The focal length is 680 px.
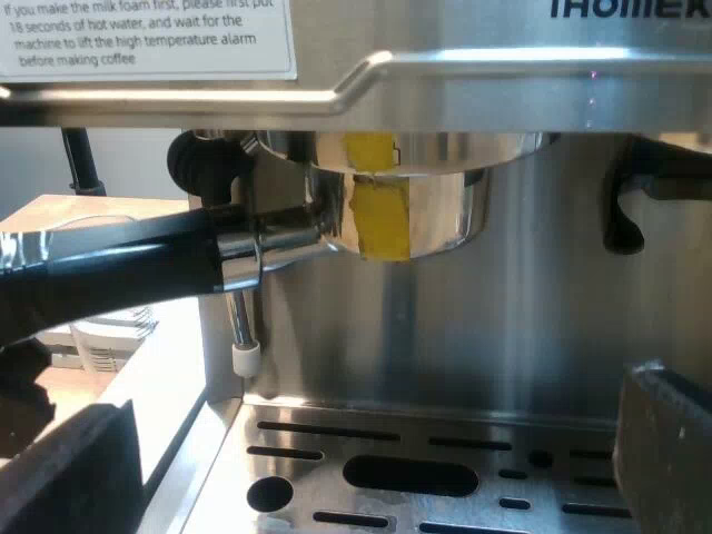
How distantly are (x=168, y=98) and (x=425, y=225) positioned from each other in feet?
0.281

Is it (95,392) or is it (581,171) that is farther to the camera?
(95,392)

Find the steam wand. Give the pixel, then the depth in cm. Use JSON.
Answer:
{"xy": [239, 323], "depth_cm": 30.6}

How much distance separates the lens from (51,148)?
1026 mm

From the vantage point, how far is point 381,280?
294 mm

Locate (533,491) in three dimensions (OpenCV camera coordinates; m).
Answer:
(0.069, 0.087, 0.280)

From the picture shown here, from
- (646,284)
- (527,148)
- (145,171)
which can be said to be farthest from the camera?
(145,171)

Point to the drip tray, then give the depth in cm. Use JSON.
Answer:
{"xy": [445, 445], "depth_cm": 30.4}

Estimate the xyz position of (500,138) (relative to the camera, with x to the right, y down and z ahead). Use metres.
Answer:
(0.033, -0.035, 0.170)

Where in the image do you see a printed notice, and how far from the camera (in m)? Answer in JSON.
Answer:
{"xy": [145, 33], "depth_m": 0.146}

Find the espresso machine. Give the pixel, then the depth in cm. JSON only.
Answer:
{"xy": [501, 323], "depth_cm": 29.7}

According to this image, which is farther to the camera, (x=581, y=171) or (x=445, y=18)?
(x=581, y=171)

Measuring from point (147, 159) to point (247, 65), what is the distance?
89.7 centimetres

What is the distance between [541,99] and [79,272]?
0.153 metres

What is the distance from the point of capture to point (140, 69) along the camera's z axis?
0.149 metres

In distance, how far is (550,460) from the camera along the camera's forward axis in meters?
0.296

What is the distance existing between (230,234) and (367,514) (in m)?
0.124

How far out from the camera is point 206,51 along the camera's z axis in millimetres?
146

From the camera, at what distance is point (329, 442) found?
0.307 metres

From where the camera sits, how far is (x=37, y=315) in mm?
213

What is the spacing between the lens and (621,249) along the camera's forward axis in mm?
199
